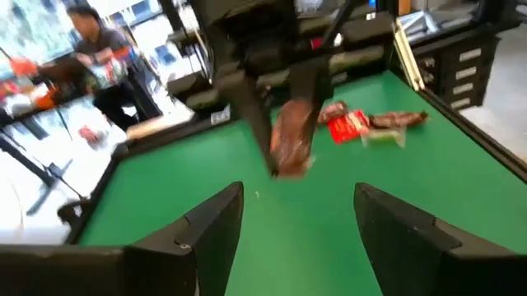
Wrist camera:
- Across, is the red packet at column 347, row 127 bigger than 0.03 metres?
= yep
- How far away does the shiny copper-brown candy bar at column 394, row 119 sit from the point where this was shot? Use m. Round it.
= 0.46
